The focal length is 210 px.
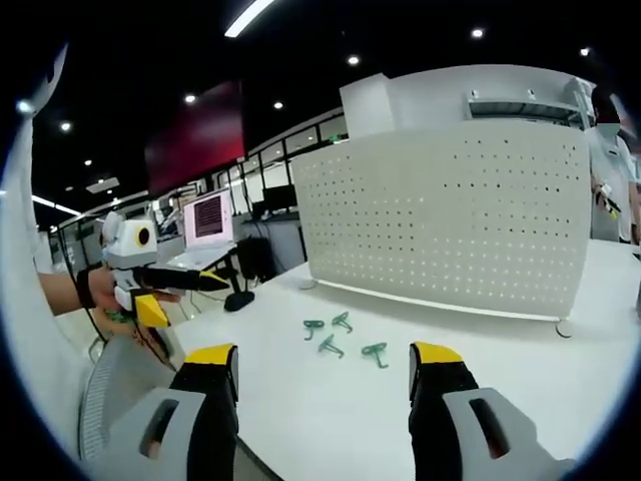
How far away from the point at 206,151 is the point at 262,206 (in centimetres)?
234.4

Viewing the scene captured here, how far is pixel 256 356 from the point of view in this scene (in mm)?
349

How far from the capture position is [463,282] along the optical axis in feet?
1.157

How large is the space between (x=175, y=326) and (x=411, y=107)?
311.7 centimetres

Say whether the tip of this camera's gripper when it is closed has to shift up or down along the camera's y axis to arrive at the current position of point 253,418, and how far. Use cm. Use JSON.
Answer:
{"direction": "down", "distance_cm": 18.5}

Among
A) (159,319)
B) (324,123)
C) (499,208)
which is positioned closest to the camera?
(159,319)

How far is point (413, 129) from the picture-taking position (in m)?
0.327

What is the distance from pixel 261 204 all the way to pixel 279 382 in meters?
2.882

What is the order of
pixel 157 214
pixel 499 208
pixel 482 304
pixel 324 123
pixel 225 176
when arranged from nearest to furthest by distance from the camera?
1. pixel 499 208
2. pixel 482 304
3. pixel 324 123
4. pixel 157 214
5. pixel 225 176

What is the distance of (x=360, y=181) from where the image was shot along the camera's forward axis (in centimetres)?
44.2

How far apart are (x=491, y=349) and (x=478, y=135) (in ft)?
1.188

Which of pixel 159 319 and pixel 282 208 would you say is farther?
pixel 282 208

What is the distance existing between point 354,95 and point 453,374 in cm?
318.6

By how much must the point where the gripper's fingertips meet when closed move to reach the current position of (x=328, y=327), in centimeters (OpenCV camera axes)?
(-0.3, 10.9, 29.0)

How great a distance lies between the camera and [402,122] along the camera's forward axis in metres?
2.342

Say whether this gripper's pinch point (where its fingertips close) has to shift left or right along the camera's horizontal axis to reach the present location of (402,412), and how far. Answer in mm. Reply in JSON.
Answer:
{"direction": "right", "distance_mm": 89}

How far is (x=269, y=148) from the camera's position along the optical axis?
4801 mm

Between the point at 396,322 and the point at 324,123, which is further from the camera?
the point at 324,123

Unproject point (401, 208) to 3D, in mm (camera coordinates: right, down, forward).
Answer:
(155, -78, 401)

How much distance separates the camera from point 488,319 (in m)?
0.312

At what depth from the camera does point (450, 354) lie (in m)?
0.080

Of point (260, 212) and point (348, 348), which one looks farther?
point (260, 212)

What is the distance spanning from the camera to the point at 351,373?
0.287m

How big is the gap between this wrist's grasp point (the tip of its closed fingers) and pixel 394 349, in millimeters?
251

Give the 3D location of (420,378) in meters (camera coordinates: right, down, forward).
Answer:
(0.040, 0.055, 0.070)

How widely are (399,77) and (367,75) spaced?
50.3 centimetres

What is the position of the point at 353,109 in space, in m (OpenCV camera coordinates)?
(0.402, -1.908, 2.463)
